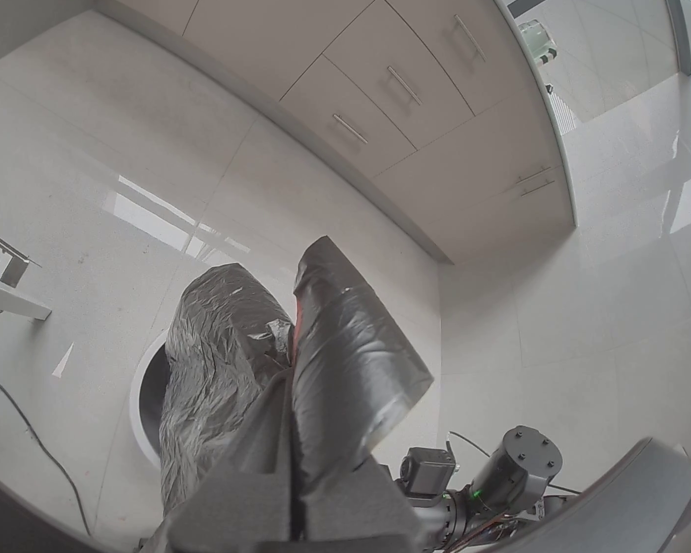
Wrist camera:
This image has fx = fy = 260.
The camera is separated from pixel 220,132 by 62.4 cm.
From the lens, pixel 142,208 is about 43.2 cm away.
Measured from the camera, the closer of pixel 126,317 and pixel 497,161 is pixel 126,317.
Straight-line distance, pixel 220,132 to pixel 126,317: 58.1 cm.
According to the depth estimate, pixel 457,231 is 118.7 cm from the camera.
